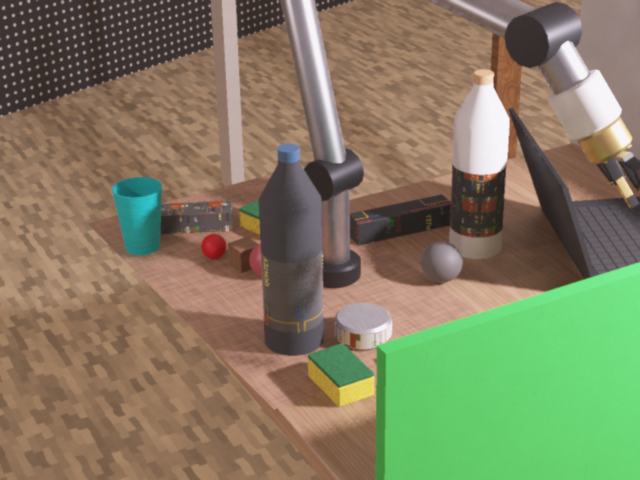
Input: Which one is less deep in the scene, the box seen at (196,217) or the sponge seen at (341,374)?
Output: the sponge
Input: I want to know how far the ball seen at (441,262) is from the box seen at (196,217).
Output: ~1.5 ft
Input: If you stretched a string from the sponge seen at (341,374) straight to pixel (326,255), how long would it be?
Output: ~1.0 ft
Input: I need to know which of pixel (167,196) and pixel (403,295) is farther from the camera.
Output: pixel (167,196)
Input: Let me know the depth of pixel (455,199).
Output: ~6.6 ft
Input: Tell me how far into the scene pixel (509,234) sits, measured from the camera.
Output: ~6.9 ft
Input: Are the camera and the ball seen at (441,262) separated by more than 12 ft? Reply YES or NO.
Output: NO
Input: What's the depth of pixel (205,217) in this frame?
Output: ~6.9 ft
